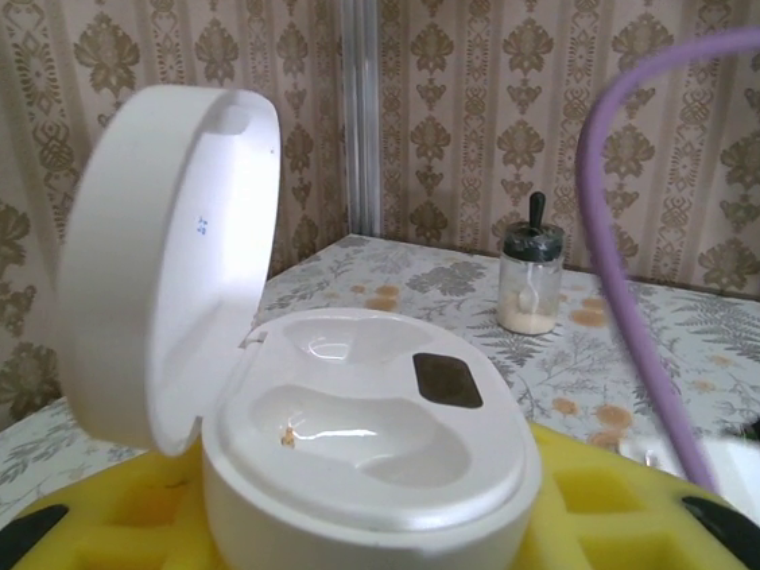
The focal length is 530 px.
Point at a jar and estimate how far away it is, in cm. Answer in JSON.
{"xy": [530, 260], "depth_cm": 53.6}
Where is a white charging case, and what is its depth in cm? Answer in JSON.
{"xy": [368, 445], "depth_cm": 6.0}
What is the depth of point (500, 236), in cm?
82.1
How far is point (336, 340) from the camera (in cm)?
8.1
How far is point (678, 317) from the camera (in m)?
0.590
